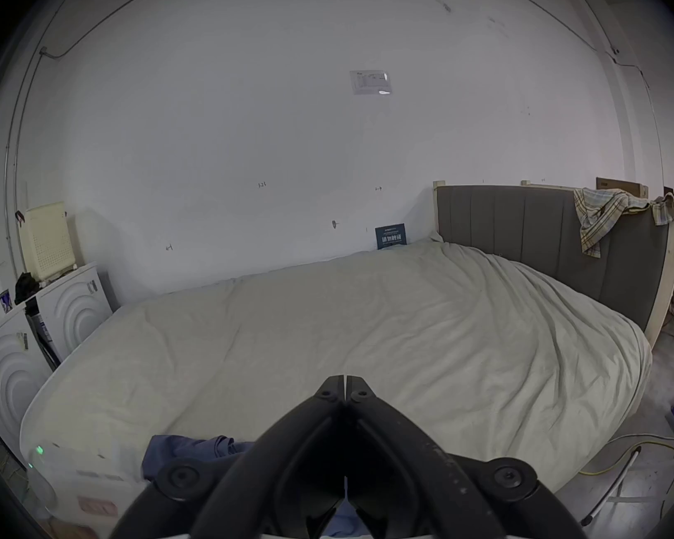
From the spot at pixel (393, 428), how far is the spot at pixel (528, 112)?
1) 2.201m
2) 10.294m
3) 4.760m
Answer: 1)
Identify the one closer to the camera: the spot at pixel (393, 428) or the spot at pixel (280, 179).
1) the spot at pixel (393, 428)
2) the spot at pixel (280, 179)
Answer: 1)
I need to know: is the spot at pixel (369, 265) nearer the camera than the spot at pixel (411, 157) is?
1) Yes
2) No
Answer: 1)
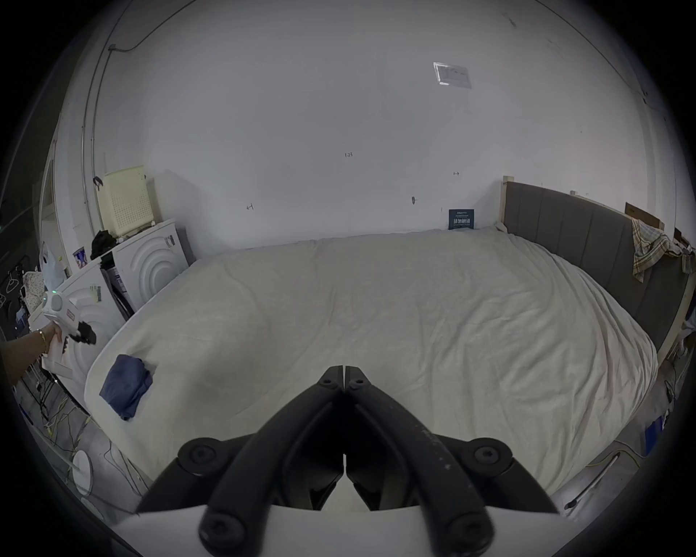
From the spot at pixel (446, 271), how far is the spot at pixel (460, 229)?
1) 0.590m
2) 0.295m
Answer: 1)
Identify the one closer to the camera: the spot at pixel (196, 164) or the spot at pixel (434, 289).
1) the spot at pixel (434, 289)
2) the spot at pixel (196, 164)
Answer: 1)
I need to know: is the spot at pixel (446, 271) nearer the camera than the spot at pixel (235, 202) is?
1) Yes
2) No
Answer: 1)
